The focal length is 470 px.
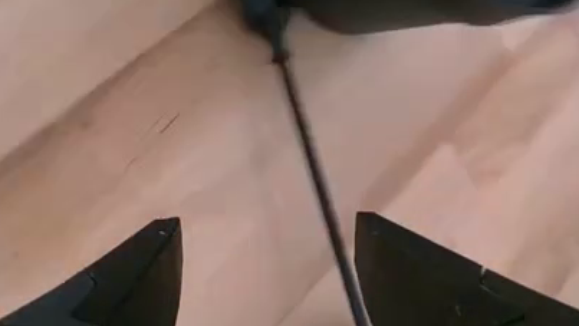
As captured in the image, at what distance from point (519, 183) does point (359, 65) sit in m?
0.15

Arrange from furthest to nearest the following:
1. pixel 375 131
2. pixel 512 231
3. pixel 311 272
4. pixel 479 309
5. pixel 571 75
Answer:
pixel 571 75 > pixel 512 231 > pixel 375 131 > pixel 311 272 > pixel 479 309

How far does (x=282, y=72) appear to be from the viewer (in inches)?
9.35

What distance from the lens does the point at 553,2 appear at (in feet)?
0.62

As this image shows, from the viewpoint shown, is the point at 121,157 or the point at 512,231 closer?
the point at 121,157

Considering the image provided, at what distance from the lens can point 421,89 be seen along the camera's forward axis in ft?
0.95

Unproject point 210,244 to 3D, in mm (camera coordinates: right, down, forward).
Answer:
(-37, 38, 216)

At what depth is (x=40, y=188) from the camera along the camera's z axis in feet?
0.58

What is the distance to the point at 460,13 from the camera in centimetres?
18.4

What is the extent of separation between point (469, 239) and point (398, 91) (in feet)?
0.35

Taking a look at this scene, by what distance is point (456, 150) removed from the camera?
12.01 inches

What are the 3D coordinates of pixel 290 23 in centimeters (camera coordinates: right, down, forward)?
(0.0, -7.2, 24.1)

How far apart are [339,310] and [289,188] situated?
0.241ft

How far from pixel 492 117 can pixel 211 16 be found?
0.666 feet

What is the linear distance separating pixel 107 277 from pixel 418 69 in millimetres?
253

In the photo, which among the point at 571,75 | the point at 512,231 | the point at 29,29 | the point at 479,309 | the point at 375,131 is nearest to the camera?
the point at 479,309

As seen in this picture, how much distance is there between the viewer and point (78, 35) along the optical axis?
18.5 centimetres

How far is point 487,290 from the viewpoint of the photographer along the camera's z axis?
0.234ft

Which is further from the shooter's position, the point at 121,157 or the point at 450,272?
the point at 121,157

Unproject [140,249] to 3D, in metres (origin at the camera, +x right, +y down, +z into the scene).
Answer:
(-0.027, 0.016, 0.083)

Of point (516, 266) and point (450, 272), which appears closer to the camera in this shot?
point (450, 272)

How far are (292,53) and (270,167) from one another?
60 mm

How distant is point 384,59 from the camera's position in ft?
0.90
